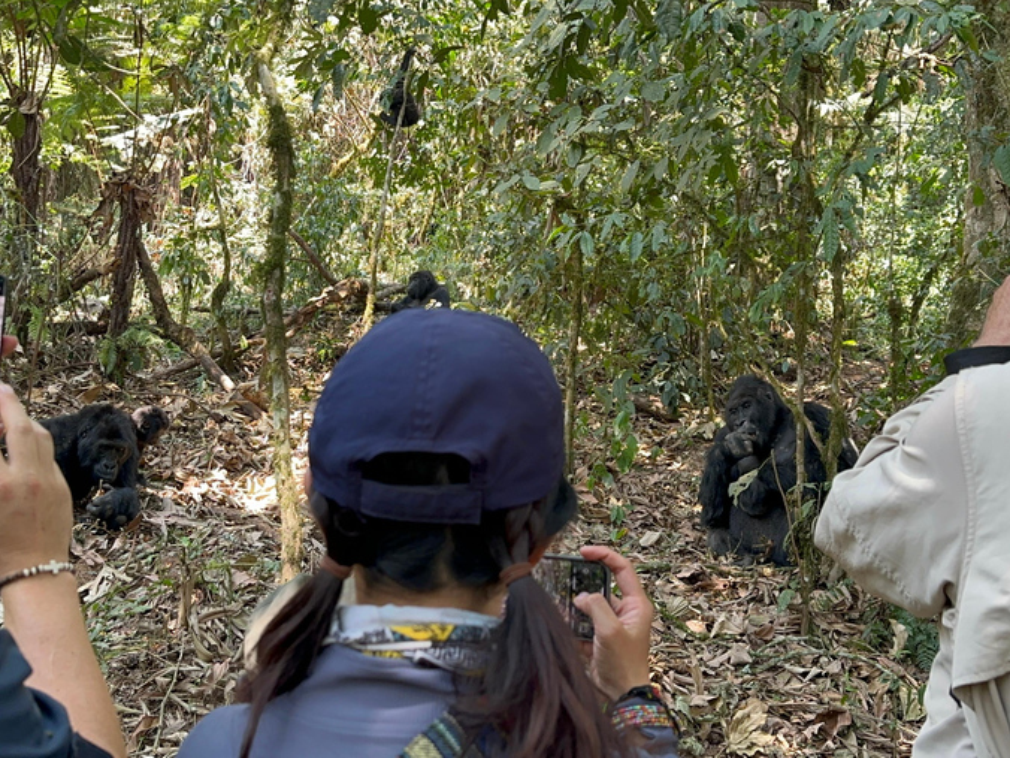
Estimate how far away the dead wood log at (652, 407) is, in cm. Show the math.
Endpoints: (631, 400), (677, 419)
Physical span ≈ 40.3 cm
Apparent span = √((677 − 631)² + (419 − 400)²) = 50 px
Focal length ≈ 1040 px
Distance from the camera = focal length × physical span / apparent span = 1040 × 40.3 / 50 = 838.2 cm
